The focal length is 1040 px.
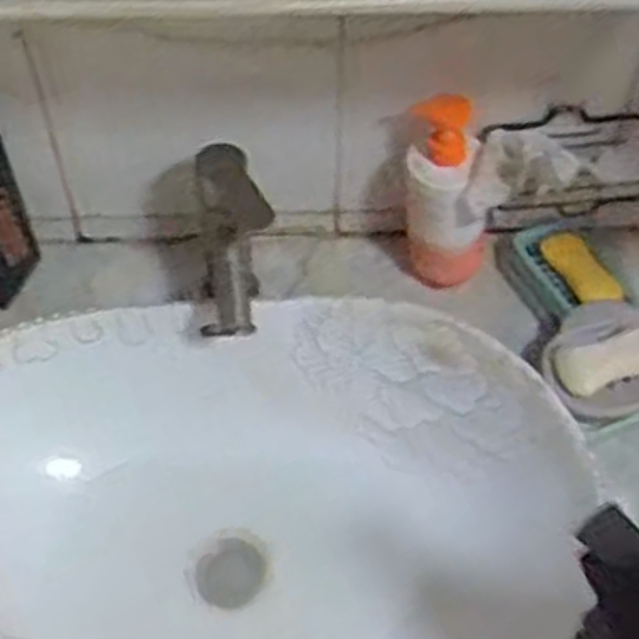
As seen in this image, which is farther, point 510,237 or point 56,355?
point 510,237

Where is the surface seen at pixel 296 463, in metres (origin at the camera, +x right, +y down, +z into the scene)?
(-0.021, 0.131, 0.961)

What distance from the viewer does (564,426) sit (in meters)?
0.866

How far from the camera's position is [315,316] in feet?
3.075

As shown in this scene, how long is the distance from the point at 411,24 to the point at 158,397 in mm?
395

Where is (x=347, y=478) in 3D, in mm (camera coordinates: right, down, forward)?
(25, 144, 960)

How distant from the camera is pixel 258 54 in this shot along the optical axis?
2.984 ft

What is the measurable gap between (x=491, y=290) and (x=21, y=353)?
44.1 centimetres

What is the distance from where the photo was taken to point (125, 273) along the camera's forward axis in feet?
3.473

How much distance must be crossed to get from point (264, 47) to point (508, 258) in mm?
309

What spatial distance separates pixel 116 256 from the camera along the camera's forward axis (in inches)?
42.06

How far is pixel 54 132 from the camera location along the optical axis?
3.026ft

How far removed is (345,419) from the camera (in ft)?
3.124

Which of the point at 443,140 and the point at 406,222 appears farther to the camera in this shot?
the point at 406,222

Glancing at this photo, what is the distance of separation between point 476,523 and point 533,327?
0.195m

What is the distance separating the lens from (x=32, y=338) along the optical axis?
899 millimetres

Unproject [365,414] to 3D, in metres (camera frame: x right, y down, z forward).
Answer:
(0.042, 0.085, 0.948)

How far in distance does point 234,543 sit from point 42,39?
44.9cm

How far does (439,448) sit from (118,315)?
1.004 feet

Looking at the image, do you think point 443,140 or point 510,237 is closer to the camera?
point 443,140

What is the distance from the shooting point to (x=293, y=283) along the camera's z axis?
3.328 ft
